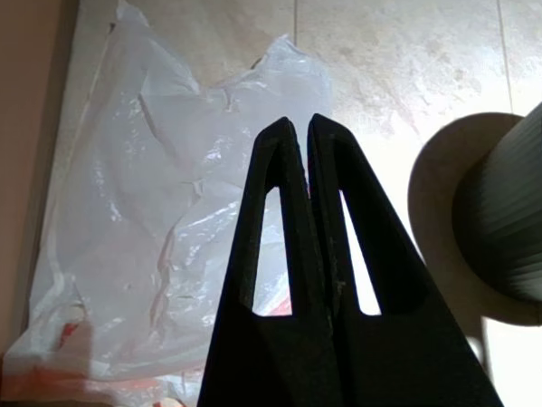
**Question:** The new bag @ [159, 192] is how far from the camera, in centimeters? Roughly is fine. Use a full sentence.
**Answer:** The distance between the lens and the new bag @ [159, 192] is 54 cm.

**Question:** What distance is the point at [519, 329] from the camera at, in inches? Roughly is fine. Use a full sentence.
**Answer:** The z-distance from the camera to the point at [519, 329] is 29 in.

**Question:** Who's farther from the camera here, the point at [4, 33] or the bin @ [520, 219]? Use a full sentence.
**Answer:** In this photo, of the point at [4, 33] and the bin @ [520, 219], the more distant one is the bin @ [520, 219].

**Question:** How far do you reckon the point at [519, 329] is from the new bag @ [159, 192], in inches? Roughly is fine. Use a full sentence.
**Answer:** The distance separating the point at [519, 329] and the new bag @ [159, 192] is roughly 19 in.

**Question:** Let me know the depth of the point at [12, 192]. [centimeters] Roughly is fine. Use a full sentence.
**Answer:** Relative to the camera, the point at [12, 192] sits at a depth of 53 cm.

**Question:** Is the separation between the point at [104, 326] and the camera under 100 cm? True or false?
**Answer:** true

